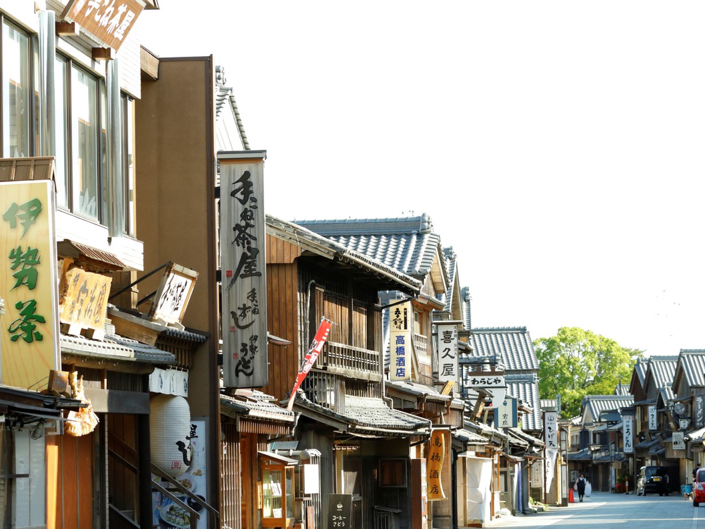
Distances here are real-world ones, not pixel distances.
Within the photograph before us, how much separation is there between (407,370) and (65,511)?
2528 centimetres

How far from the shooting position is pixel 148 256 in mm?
25533

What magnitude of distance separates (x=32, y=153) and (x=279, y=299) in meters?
15.6

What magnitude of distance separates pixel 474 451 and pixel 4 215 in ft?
137

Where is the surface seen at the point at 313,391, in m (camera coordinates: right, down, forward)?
(-0.99, 3.20, 36.56)

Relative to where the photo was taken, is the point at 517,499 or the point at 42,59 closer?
the point at 42,59

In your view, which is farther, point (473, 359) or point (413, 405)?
point (473, 359)

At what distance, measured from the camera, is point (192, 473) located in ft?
80.4

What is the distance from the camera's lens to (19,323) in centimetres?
1740

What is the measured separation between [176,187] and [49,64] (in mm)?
6192

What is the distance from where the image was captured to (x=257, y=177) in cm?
2605

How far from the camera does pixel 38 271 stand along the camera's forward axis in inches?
680

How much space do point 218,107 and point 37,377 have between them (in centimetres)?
1722

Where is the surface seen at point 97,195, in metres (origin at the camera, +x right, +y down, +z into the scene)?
(-3.82, -1.04, 21.67)

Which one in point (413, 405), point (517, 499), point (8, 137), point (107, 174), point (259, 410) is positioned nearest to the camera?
point (8, 137)

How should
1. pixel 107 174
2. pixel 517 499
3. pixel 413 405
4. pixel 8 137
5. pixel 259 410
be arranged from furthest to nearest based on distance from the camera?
pixel 517 499
pixel 413 405
pixel 259 410
pixel 107 174
pixel 8 137

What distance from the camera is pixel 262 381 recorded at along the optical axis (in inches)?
1043

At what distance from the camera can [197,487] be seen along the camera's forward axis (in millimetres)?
24486

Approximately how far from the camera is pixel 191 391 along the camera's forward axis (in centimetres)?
2547

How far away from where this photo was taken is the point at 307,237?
3453 cm

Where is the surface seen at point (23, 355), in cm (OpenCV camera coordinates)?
(-395, 109, 1740)

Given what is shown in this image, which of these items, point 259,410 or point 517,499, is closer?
point 259,410

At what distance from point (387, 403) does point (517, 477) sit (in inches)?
1230
